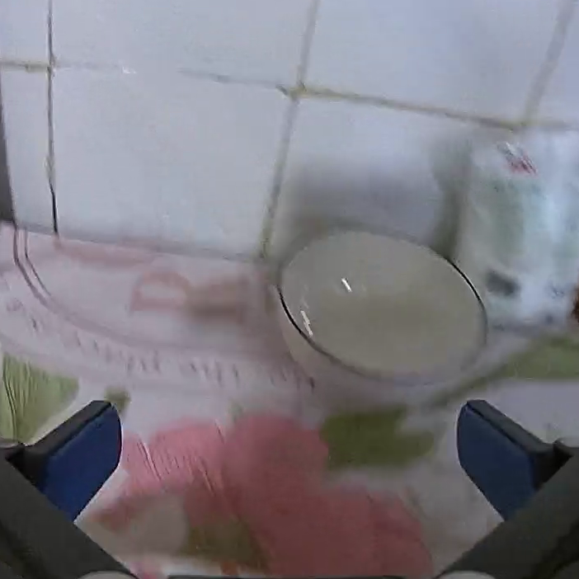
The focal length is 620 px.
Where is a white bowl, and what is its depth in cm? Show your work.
Pixel: (378, 317)
Edges: (278, 296), (484, 340)
Span in the image = √((484 − 278)² + (340 − 296)²) = 211 px
Actual span ≈ 11.8 cm
Depth = focal length × actual span ÷ span in the image = 620 × 11.8 ÷ 211 = 34.7 cm
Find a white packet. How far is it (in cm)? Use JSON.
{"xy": [538, 194], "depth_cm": 36.7}
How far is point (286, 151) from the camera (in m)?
0.388
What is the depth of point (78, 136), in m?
0.376
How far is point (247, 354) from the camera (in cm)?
37.1
